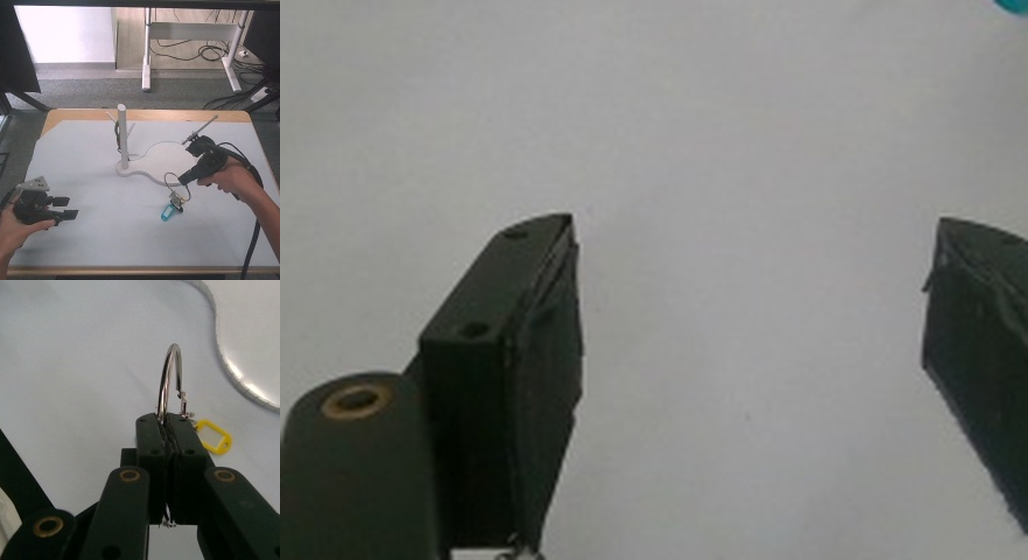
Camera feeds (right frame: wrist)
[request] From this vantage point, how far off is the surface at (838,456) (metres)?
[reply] Maybe 0.180 m.
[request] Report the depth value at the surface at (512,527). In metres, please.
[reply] Maybe 0.083 m.
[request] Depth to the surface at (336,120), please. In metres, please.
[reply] Approximately 0.190 m.
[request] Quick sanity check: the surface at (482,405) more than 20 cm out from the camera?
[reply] No.
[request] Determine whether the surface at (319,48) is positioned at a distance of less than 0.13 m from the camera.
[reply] No.
